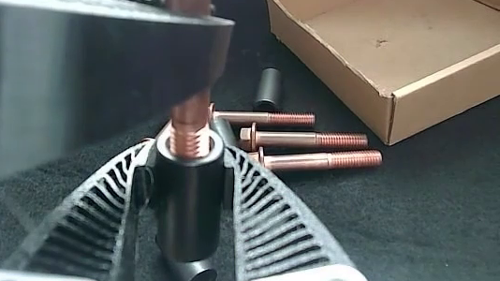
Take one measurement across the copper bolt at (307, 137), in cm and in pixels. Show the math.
True size ≈ 7.6 cm
Edge pixels: (240, 137), (366, 137)
Apparent size = 366 - 240 = 126 px
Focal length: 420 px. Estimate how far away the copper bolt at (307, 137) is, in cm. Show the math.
Depth = focal length · true size / apparent size = 420 · 7.6 / 126 = 25.3 cm
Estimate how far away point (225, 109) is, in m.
0.311
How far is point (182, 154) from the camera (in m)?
0.117
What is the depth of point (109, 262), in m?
0.086
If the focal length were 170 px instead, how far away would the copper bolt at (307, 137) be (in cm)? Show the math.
Depth = focal length · true size / apparent size = 170 · 7.6 / 126 = 10.3 cm
